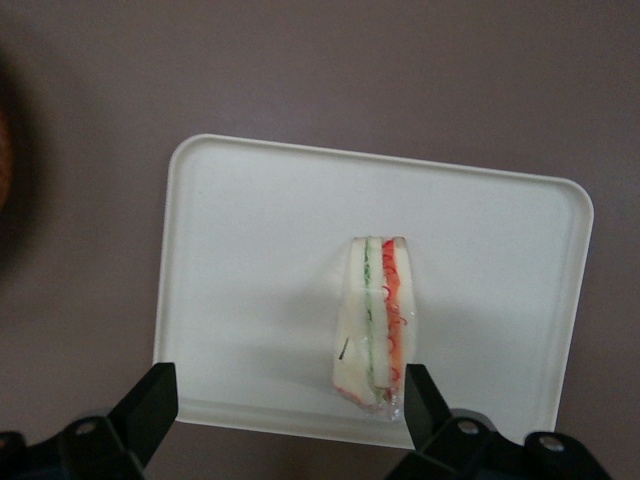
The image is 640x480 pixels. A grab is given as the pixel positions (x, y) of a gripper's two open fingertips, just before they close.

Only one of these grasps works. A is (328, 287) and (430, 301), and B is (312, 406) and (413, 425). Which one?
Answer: A

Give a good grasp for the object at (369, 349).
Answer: [[333, 314], [425, 325]]

